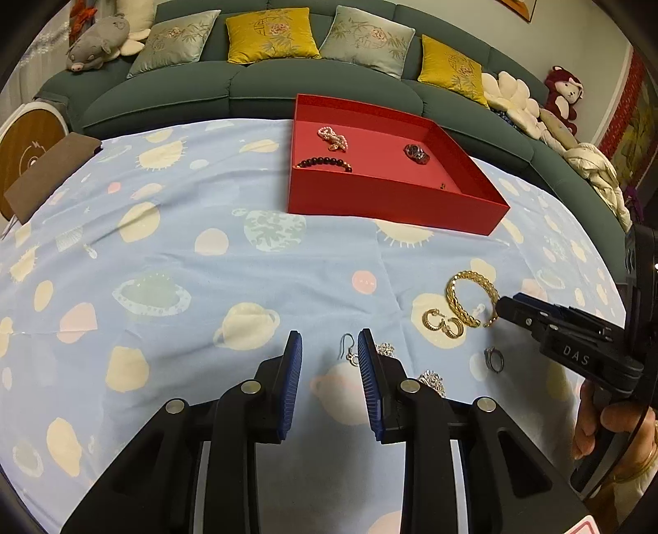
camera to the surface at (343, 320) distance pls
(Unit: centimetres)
17.4 centimetres
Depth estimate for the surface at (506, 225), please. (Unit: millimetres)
294 millimetres
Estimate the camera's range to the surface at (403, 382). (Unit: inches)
3.2 inches
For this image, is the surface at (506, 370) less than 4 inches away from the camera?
no
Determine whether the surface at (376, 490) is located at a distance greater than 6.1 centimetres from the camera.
yes
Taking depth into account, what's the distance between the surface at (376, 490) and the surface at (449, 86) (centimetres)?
147.9 centimetres
